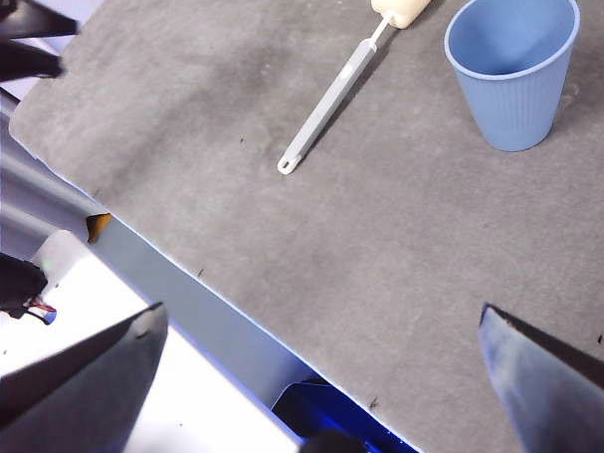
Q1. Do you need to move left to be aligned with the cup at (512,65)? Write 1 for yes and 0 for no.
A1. 0

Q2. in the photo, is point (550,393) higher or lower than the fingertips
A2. In the photo, point (550,393) appears lower than the fingertips.

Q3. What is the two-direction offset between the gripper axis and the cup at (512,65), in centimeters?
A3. It's 15 cm right and 6 cm up.

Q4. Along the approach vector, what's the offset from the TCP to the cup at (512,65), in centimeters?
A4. Something like 26 cm.

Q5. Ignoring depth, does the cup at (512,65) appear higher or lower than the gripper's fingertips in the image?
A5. The cup at (512,65) is higher in the image.

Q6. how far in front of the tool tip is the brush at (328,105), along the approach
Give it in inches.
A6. Around 14 in to go.

